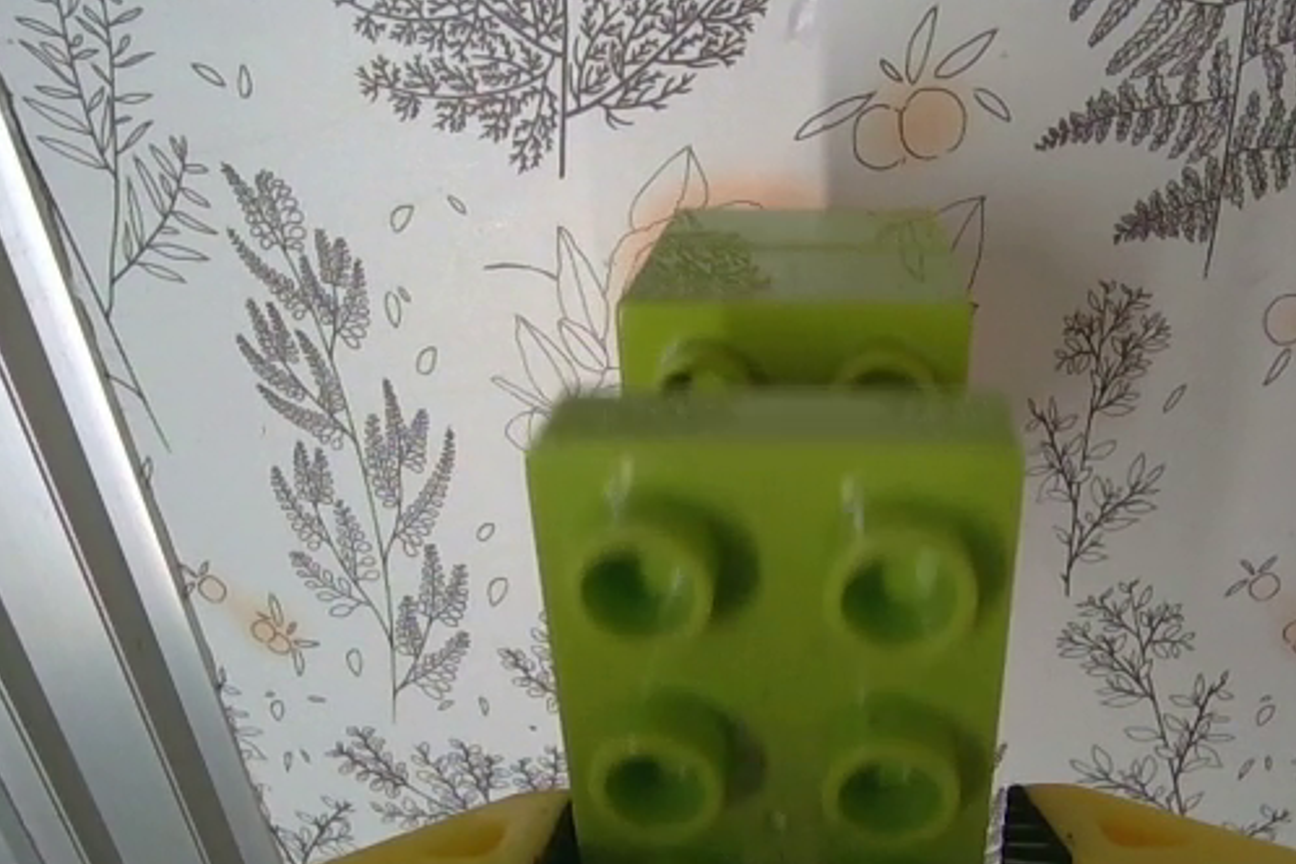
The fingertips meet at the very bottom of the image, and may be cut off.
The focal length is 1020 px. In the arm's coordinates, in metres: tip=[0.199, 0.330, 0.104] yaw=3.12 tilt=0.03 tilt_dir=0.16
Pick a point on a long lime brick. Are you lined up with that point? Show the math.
Long lime brick: at (787, 685)
Spot straight below the gripper: (801, 836)
Gap right in the picture ~ -0.002 m
Gap up in the picture ~ 0.024 m
Picture right, in the arm's axes = (cos(yaw), sin(yaw)) = (cos(3.12), sin(3.12)) = (-1.000, 0.022)
Picture up, in the arm's axes = (-sin(yaw), cos(yaw)) = (-0.022, -1.000)
Move = gap right * picture right + gap up * picture up = -0.002 * (-1.000, 0.022) + 0.024 * (-0.022, -1.000) = (0.001, -0.024) m
New position = tip + move = (0.199, 0.330) + (0.001, -0.024) = (0.200, 0.306) m
Distance to move = sqrt(0.001**2 + (-0.024)**2) = 0.024 m
Lined up (within 0.02 m)? 0.024 >= 0.02, so no
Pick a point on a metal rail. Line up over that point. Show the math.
Metal rail: at (53, 607)
Spot straight below the gripper: (801, 836)
Gap right in the picture ~ -0.154 m
Gap up in the picture ~ -0.041 m, ignoring height (the point only appears above the landing spot because of the viewpoint)
Picture right, in the arm's axes = (cos(yaw), sin(yaw)) = (cos(3.12), sin(3.12)) = (-1.000, 0.022)
Picture up, in the arm's axes = (-sin(yaw), cos(yaw)) = (-0.022, -1.000)
Move = gap right * picture right + gap up * picture up = -0.154 * (-1.000, 0.022) + (-0.041) * (-0.022, -1.000) = (0.155, 0.038) m
New position = tip + move = (0.199, 0.330) + (0.155, 0.038) = (0.354, 0.368) m
Distance to move = sqrt(0.155**2 + 0.038**2) = 0.160 m
Already lined up (within 0.02 m)? 0.160 >= 0.02, so no
